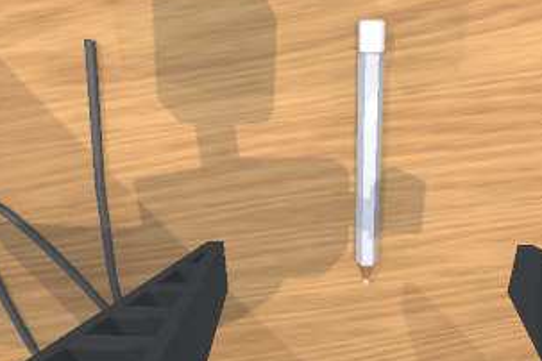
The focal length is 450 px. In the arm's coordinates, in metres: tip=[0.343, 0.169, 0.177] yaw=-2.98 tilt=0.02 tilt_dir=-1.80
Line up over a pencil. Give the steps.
Pencil: at (369, 140)
Where the gripper would land: (349, 142)
Error right in the image ≈ 0.008 m
Error up in the image ≈ 0.004 m
Image right, in the arm's axes = (cos(yaw), sin(yaw)) = (cos(-2.98), sin(-2.98)) = (-0.987, -0.161)
Image up, in the arm's axes = (-sin(yaw), cos(yaw)) = (0.161, -0.987)
Move = error right × image right + error up × image up = 0.008 × (-0.987, -0.161) + 0.004 × (0.161, -0.987) = (-0.007, -0.005) m
Target = tip + move = (0.343, 0.169) + (-0.007, -0.005) = (0.336, 0.164) m
Length of the move = √((-0.007)² + (-0.005)²) = 0.009 m
Lined up before moving (within 0.02 m)? 0.009 < 0.02, so yes
